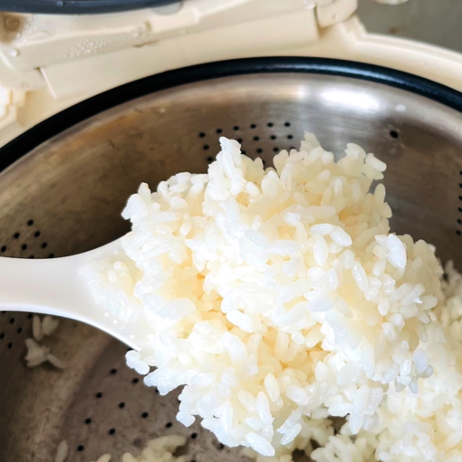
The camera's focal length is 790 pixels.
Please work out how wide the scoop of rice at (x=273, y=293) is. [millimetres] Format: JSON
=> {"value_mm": 78}
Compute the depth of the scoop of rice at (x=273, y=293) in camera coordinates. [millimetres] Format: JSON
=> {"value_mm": 170}
